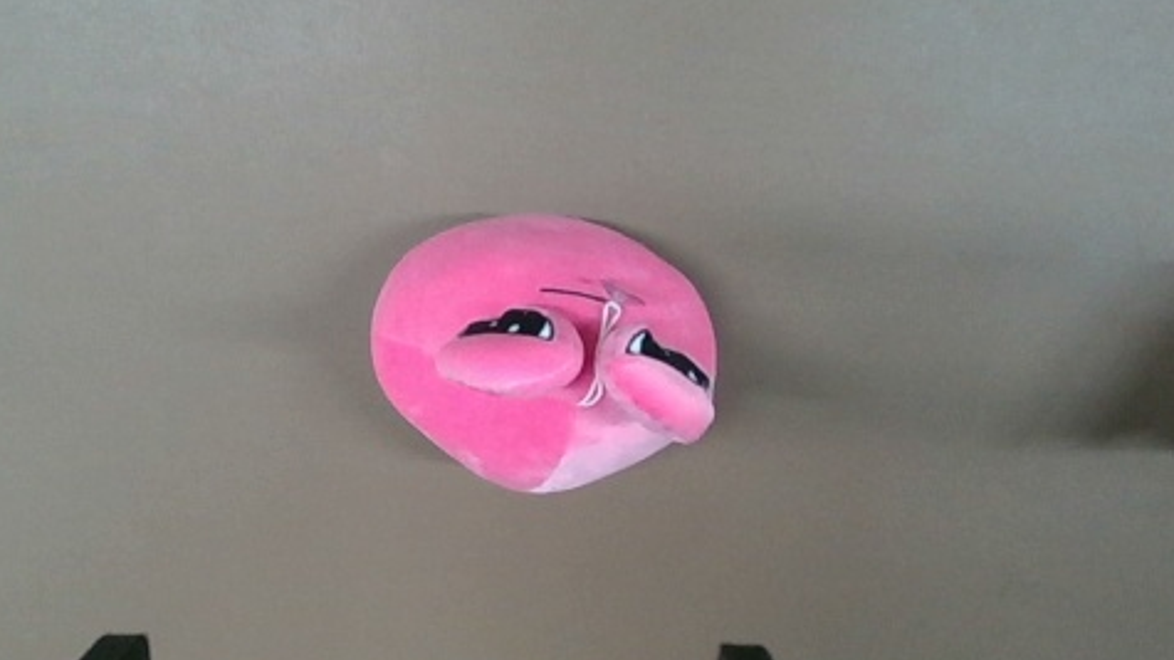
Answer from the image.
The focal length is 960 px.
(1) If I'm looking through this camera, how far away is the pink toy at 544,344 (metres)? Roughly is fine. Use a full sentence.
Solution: The pink toy at 544,344 lies at roughly 0.40 metres from the camera.
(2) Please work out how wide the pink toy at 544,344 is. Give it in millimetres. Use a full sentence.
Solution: From the image, the width of the pink toy at 544,344 is estimated at 181 millimetres.
